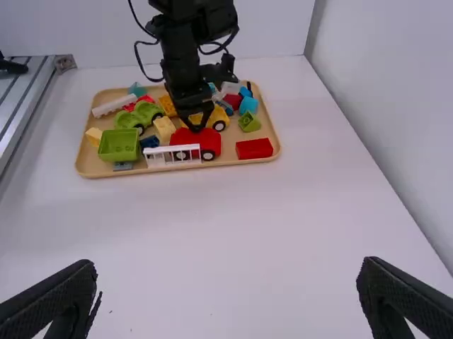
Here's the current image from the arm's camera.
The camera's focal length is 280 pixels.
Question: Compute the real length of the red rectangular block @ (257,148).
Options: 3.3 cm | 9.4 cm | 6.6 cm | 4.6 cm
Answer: 6.6 cm

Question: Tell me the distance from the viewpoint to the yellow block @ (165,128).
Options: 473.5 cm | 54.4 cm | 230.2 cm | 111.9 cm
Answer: 54.4 cm

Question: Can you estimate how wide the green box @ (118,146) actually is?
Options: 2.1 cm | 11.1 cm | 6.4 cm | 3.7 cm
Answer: 6.4 cm

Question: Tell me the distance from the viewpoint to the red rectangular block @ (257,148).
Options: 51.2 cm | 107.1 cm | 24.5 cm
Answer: 51.2 cm

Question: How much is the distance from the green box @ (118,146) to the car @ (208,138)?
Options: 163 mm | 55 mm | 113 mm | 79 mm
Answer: 163 mm

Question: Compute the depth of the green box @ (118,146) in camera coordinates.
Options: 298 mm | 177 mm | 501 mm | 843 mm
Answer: 501 mm

